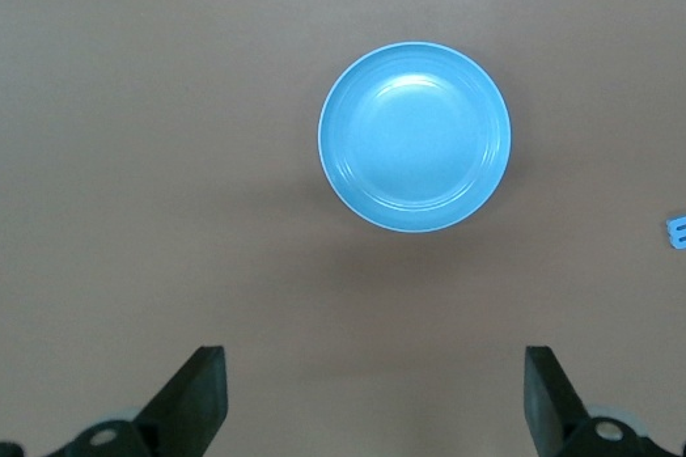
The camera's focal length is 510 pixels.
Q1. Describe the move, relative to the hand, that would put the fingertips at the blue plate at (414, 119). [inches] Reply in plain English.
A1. 0.6 in right, 3.0 in up and 15.0 in forward from the fingertips.

